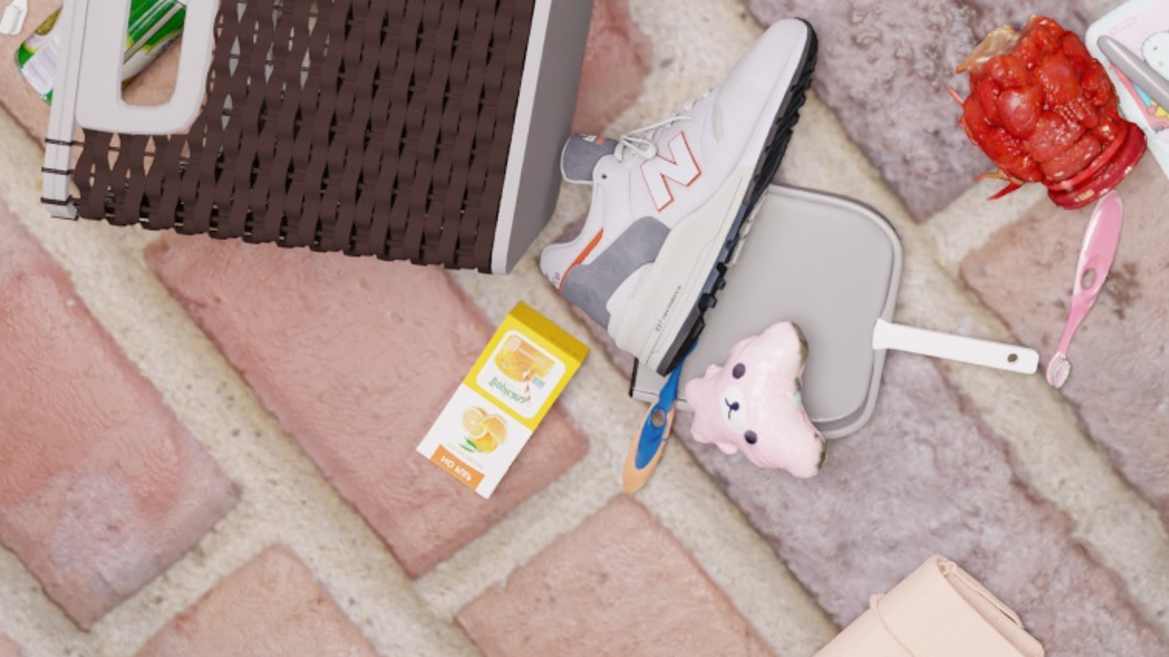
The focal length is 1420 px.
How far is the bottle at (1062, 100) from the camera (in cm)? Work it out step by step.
Opposite edges: (989, 33), (1090, 204)
True size: about 12.2 cm
Size in the image = sqrt((1090 - 989)^2 + (204 - 33)^2) = 199 px
Depth = focal length * true size / size in the image = 1420 * 12.2 / 199 = 87.1 cm
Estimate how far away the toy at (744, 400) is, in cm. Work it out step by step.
Opposite edges: (790, 321), (791, 475)
True size: about 9.9 cm
Size in the image = sqrt((791 - 790)^2 + (475 - 321)^2) = 154 px
Depth = focal length * true size / size in the image = 1420 * 9.9 / 154 = 91.3 cm
